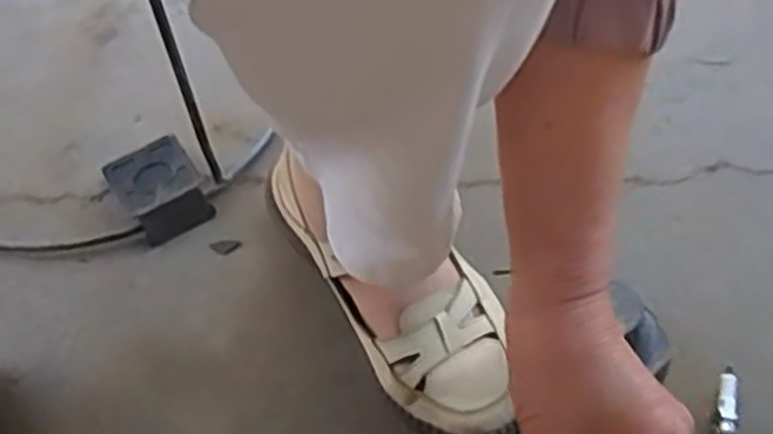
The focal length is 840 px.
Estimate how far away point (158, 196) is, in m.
0.632
